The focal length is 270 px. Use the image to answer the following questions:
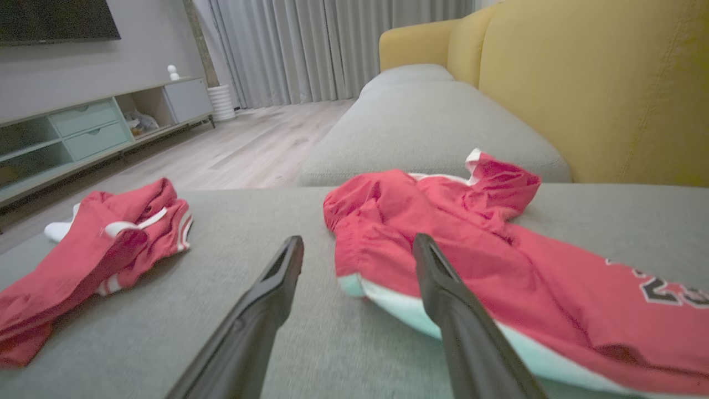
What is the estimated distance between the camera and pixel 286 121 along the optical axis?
2.671 metres

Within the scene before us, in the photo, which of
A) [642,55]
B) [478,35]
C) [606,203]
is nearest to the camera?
[606,203]

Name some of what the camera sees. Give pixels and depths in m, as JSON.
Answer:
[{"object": "yellow backrest", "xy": [599, 82], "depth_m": 0.452}, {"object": "low cabinet", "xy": [82, 128], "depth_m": 1.638}]

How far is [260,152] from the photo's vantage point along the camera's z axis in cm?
190.7

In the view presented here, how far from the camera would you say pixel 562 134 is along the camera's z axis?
558mm

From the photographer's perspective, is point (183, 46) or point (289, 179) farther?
point (183, 46)

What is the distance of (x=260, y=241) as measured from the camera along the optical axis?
0.926 ft

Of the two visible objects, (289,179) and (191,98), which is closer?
(289,179)

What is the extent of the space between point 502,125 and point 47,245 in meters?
0.843

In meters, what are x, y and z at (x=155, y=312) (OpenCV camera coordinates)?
(-0.160, 0.073, 0.216)

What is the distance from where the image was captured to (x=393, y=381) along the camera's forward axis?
15.2 centimetres

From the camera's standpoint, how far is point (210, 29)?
10.335 ft

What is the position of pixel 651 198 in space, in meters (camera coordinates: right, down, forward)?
(0.331, -0.027, 0.292)

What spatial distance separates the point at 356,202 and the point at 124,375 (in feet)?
0.688

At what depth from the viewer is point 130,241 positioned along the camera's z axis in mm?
243

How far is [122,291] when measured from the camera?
243mm

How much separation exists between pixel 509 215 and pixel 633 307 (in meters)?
0.121

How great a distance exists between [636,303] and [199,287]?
303 mm
